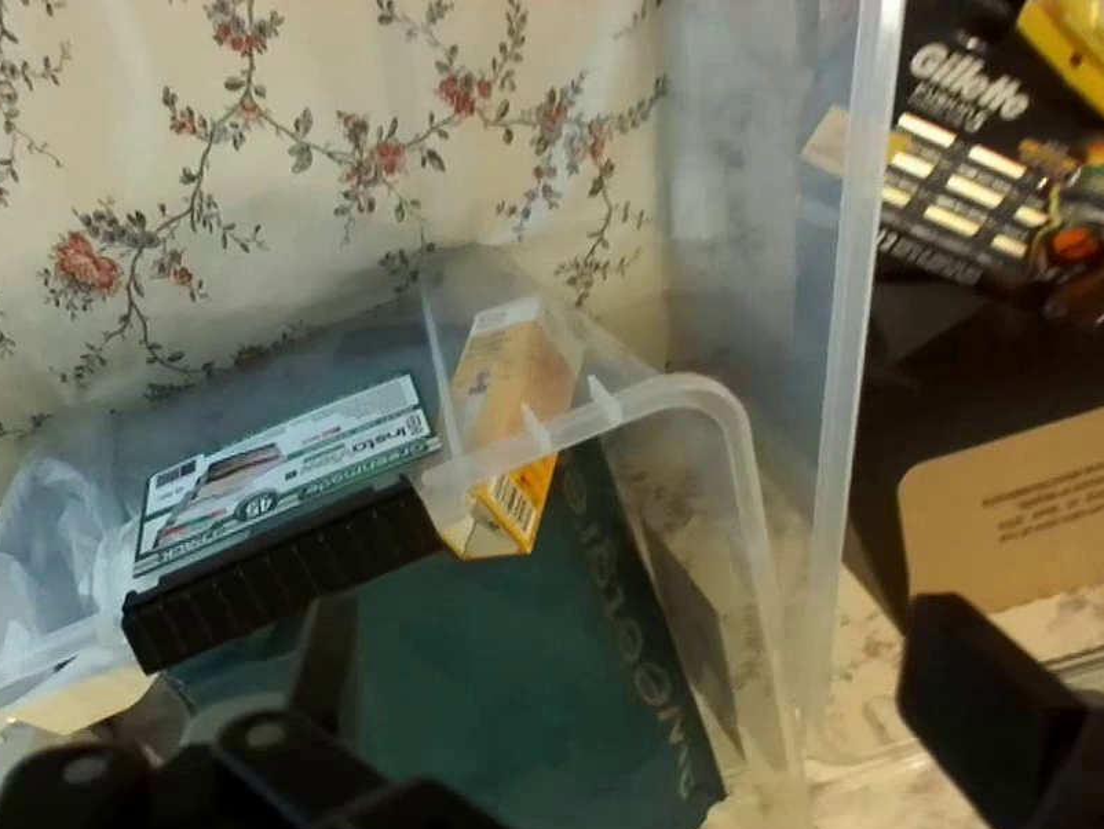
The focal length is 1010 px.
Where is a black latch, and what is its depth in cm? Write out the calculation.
Position in the image: (278, 572)
Opposite edges: (127, 639), (425, 510)
Size in pixels = sqrt((425 - 127)^2 + (639 - 510)^2) = 325 px
True size: about 12.5 cm
Depth = focal length * true size / size in pixels = 1010 * 12.5 / 325 = 38.8 cm
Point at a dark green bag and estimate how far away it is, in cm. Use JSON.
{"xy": [512, 689], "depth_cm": 52.4}
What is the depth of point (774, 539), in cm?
49.7
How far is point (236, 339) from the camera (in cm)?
59.5
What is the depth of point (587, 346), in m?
0.481
